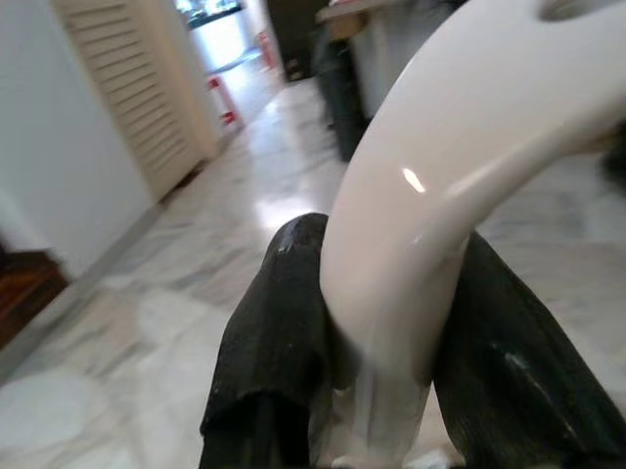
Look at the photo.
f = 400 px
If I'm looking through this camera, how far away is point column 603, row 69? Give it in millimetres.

It's about 55 millimetres away.

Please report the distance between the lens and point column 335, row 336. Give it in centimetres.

6.3 centimetres from the camera.

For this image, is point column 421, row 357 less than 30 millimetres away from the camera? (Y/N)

N

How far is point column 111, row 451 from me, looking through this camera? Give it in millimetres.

Roughly 924 millimetres from the viewpoint.

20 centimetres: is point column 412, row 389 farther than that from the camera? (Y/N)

N

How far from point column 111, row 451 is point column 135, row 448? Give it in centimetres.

Best guess: 6.1 centimetres.

